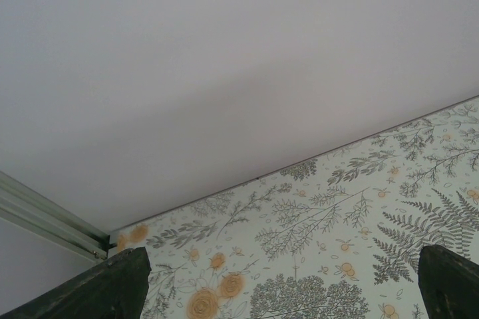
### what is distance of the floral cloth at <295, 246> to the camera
36.4 centimetres

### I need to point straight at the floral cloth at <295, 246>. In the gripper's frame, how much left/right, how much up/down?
right 1.9 centimetres; down 18.2 centimetres

